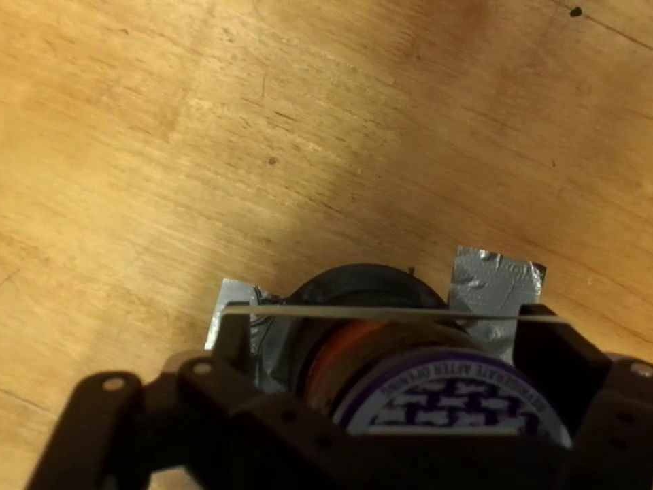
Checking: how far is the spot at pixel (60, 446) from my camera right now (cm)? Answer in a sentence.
From the viewpoint of this photo, the spot at pixel (60, 446) is 8.6 centimetres away.

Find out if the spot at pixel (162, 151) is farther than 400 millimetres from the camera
No

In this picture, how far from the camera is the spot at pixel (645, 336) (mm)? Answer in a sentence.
The z-distance from the camera to the spot at pixel (645, 336) is 284 millimetres.

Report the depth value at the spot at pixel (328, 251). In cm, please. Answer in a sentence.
From the lens, the spot at pixel (328, 251) is about 26.2 centimetres away.

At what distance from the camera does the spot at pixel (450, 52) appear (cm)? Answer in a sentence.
The camera sees the spot at pixel (450, 52) at a depth of 26.9 centimetres.

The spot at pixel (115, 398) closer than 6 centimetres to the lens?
No

